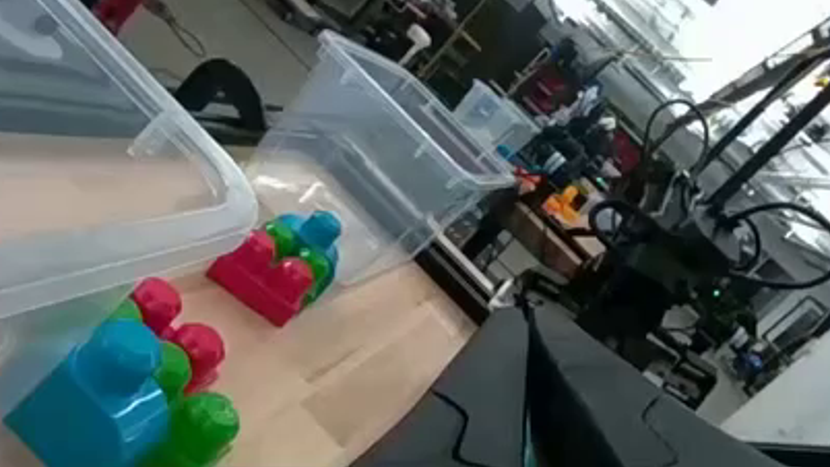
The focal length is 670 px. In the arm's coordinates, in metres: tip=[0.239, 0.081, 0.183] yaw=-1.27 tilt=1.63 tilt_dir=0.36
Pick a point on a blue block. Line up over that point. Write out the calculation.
Blue block: pixel (89, 422)
Spot straight below the gripper: below the picture
Gap right in the picture ≈ -0.055 m
Gap up in the picture ≈ 0.121 m
Picture right, in the arm's axes = (cos(yaw), sin(yaw)) = (cos(-1.27), sin(-1.27)) = (0.296, -0.955)
Picture up, in the arm's axes = (-sin(yaw), cos(yaw)) = (0.955, 0.296)
Move = gap right × picture right + gap up × picture up = -0.055 × (0.296, -0.955) + 0.121 × (0.955, 0.296) = (0.099, 0.088) m
Target = tip + move = (0.239, 0.081) + (0.099, 0.088) = (0.338, 0.169) m
Length of the move = √(0.099² + 0.088²) = 0.132 m
Lined up already (within 0.02 m)? 0.132 ≥ 0.02, so no
